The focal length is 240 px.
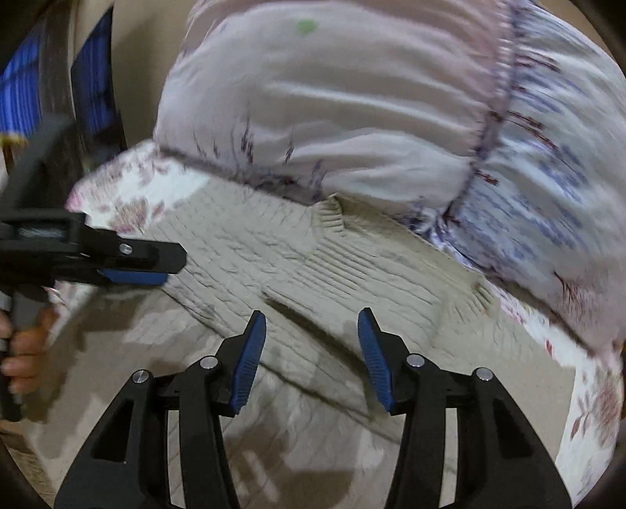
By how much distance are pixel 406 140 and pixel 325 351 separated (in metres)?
0.204

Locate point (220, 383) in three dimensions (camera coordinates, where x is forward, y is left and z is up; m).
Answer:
(0.070, 0.032, -0.044)

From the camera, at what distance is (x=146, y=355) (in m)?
0.132

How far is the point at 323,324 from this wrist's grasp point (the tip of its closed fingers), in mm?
44

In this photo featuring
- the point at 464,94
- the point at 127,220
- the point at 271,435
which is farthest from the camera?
the point at 127,220

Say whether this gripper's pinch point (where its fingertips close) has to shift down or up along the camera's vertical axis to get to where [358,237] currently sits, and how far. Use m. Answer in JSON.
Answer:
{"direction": "up", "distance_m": 0.055}

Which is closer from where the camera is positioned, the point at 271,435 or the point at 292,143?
the point at 271,435

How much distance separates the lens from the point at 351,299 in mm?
192

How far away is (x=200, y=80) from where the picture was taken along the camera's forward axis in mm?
237

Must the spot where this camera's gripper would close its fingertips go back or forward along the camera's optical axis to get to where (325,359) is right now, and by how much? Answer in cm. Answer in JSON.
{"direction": "forward", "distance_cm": 2.6}

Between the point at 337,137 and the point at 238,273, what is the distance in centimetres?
16.3

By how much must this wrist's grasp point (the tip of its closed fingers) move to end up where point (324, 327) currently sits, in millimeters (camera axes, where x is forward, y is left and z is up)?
(40, -7, -15)

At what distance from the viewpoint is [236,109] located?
23.8 centimetres

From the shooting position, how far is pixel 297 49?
0.577 feet

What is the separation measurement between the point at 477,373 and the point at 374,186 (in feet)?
0.651

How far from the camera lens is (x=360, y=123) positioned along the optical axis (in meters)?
0.210

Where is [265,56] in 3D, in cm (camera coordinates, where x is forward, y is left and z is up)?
(18.9, 5.1, 21.2)

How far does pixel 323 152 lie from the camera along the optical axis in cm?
23.3

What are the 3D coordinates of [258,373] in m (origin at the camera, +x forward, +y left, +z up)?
(0.142, 0.036, -0.077)

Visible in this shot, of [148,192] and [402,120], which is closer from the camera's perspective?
[402,120]

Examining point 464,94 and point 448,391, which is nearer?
point 448,391

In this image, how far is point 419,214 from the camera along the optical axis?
0.234 m

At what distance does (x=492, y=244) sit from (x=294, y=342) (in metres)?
0.231

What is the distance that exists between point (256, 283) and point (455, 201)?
0.239m

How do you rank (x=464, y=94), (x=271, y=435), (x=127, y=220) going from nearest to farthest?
(x=271, y=435) < (x=464, y=94) < (x=127, y=220)

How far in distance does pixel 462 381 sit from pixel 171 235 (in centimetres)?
25.8

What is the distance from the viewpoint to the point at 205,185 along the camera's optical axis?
29.5cm
